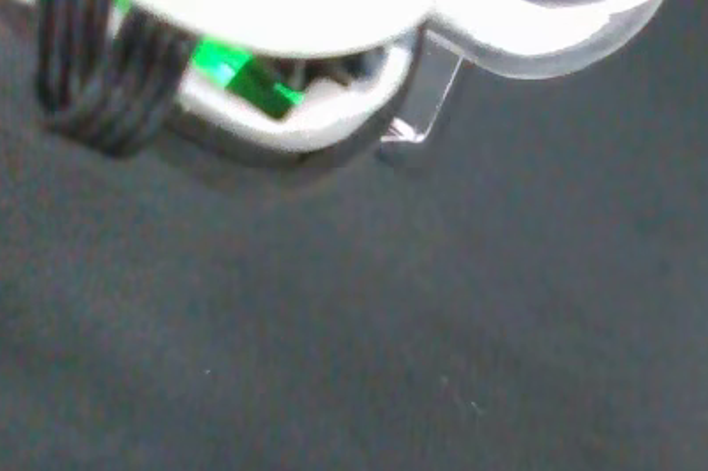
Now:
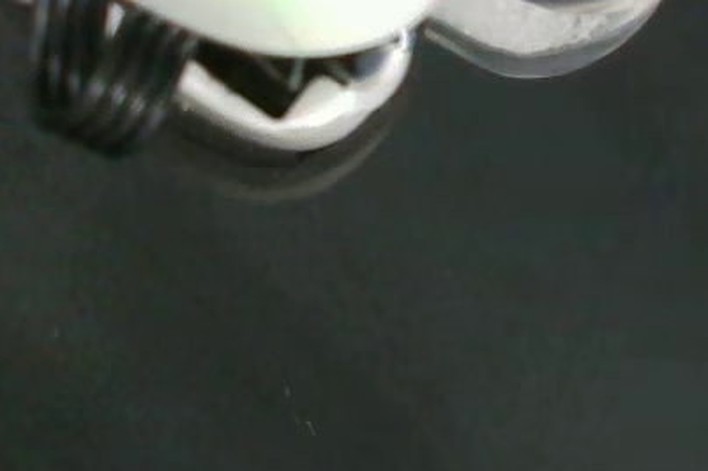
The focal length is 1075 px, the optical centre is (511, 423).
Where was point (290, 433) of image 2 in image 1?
[457, 418]
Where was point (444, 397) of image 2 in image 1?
[607, 351]
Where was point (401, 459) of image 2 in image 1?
[578, 420]
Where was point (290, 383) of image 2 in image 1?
[445, 371]
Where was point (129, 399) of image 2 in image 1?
[292, 419]
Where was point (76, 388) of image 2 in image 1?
[240, 419]
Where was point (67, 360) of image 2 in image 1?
[226, 395]
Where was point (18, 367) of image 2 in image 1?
[182, 412]
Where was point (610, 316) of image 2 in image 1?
out of view
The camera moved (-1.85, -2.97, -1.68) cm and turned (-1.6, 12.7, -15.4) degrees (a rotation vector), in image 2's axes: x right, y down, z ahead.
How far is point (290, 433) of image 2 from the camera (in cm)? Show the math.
In image 1: (457, 418)
Lens distortion: small
Corrected for the turn = (457, 418) rotated by (1.6, -12.7, 15.4) degrees = (222, 340)
Shift in y = 340 - 433 = -93 px
Pixels from centre = 340 - 423 = -83 px
Depth = (focal length · move down - pixels from centre · move ahead) / shift = (1075 · (-2.97) - (-83) · (-1.68)) / (-93) = (-3192.75 - 139.44) / (-93) = -3332.19 / (-93) = 35.8 cm
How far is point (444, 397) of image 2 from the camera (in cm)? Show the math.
In image 1: (607, 351)
Lens distortion: small
Corrected for the turn = (607, 351) rotated by (1.6, -12.7, 15.4) degrees = (390, 317)
Shift in y = 317 - 397 = -80 px
Pixels from centre = 317 - 423 = -106 px
Depth = (focal length · move down - pixels from centre · move ahead) / shift = (1075 · (-2.97) - (-106) · (-1.68)) / (-80) = (-3192.75 - 178.08) / (-80) = -3370.83 / (-80) = 42.1 cm
